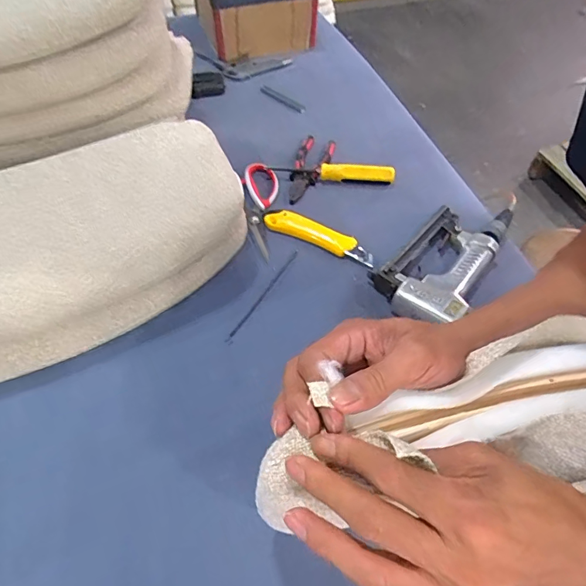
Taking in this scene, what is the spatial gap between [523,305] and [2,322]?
0.473 meters

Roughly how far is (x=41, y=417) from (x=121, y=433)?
0.087 m

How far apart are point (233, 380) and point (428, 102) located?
209.0cm

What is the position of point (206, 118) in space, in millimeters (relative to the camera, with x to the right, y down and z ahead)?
(-152, -307, 780)

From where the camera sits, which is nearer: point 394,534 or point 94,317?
point 394,534

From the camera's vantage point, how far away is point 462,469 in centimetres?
22.9

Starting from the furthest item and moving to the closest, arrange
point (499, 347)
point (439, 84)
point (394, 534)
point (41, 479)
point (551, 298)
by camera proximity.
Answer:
point (439, 84) → point (41, 479) → point (551, 298) → point (499, 347) → point (394, 534)

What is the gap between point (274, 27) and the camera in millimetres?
865

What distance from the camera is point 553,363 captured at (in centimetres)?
29.0

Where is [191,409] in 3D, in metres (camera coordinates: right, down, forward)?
(-0.111, 0.129, 0.488)

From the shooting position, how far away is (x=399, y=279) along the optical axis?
55.1 centimetres

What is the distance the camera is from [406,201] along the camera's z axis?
0.676m

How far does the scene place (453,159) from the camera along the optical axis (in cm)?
202.6

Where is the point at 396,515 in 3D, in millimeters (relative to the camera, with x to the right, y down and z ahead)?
(48, 103, 206)

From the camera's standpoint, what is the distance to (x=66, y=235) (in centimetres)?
47.7

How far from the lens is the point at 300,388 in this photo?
0.878 ft

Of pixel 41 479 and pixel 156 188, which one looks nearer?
pixel 41 479

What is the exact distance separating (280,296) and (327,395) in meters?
0.320

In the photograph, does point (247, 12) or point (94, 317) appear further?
point (247, 12)

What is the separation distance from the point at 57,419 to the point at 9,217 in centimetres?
22.7

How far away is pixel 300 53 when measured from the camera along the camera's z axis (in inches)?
35.70

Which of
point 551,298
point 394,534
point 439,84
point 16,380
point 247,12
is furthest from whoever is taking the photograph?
point 439,84

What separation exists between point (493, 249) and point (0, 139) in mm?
662
